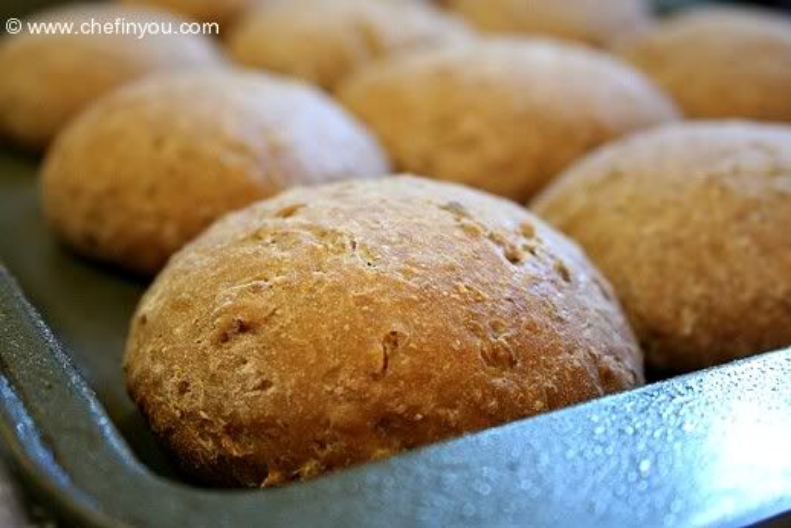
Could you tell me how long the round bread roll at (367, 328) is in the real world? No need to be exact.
8 cm.
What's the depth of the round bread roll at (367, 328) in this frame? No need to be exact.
24 cm.
